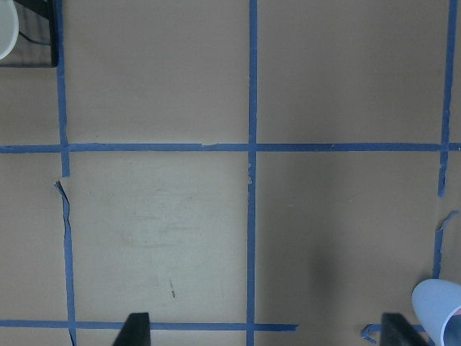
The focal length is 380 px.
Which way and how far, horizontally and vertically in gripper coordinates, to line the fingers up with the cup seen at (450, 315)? right by 209 mm, down by 100 mm
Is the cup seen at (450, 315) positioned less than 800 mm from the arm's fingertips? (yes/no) yes
